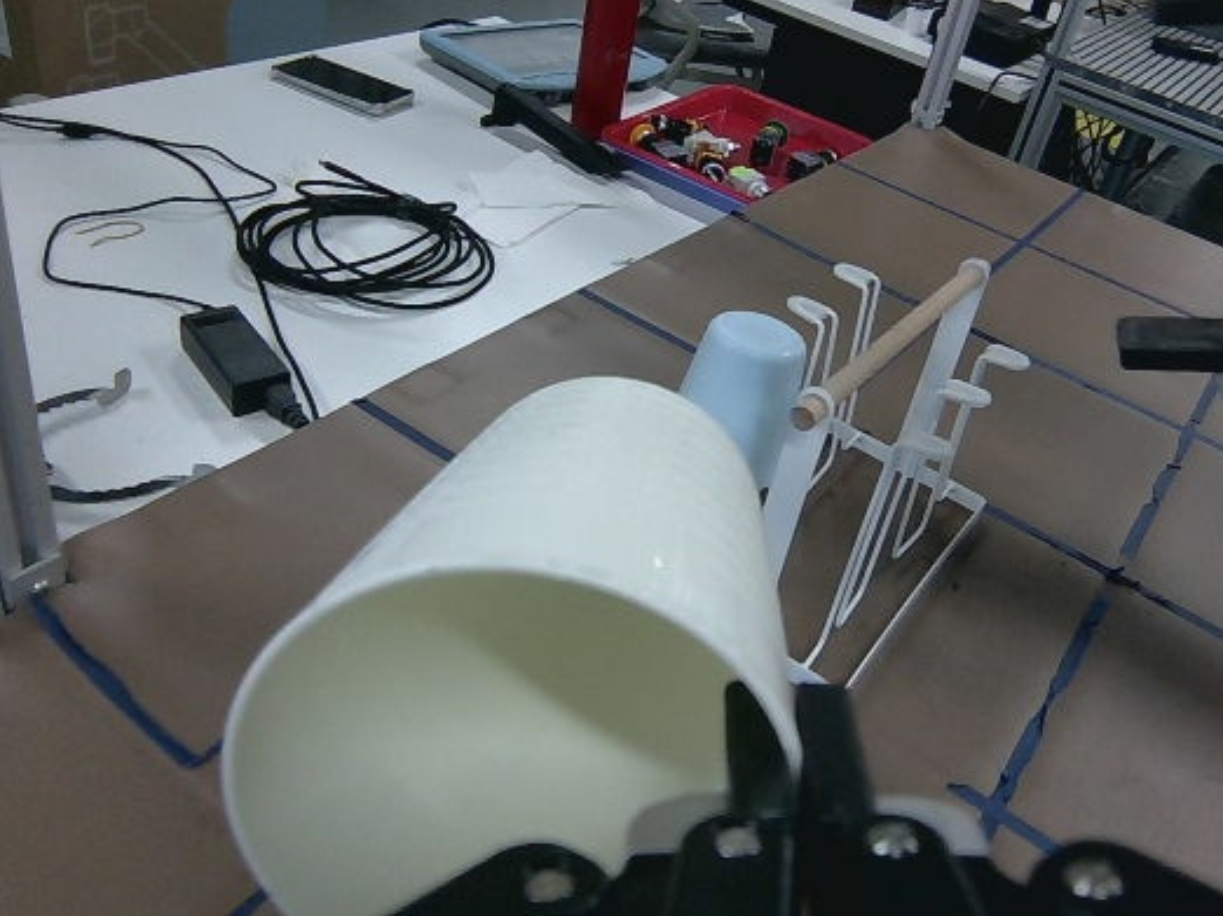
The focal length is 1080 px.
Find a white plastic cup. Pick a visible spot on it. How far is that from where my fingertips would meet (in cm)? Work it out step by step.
Where the fingertips would meet: pixel (802, 749), depth ≈ 16.0 cm
White plastic cup: pixel (507, 678), depth ≈ 19.6 cm
Forward = object depth − fingertip depth = 19.6 − 16.0 = 3.6 cm
Right of the fingertips ≈ -5.1 cm
Down from the fingertips ≈ 0.0 cm
Straight-line distance = √(forward² + right² + down²) = √(3.6² + (-5.1)² + 0.0²) = 6.2 cm
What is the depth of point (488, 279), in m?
1.045
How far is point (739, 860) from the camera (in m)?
0.110
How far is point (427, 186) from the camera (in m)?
1.177
